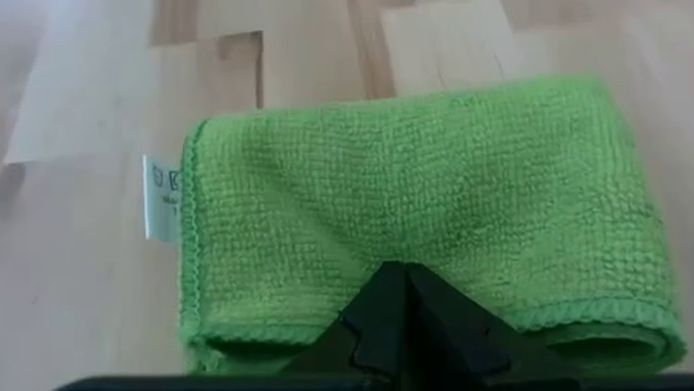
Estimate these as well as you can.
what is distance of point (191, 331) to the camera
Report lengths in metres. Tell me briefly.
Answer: Maybe 0.091 metres.
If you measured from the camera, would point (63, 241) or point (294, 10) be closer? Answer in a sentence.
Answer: Point (63, 241) is nearer.
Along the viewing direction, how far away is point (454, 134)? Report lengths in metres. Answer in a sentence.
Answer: Point (454, 134) sits about 0.105 metres away.
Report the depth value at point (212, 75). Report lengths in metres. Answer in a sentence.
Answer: The camera is 0.148 metres from point (212, 75).
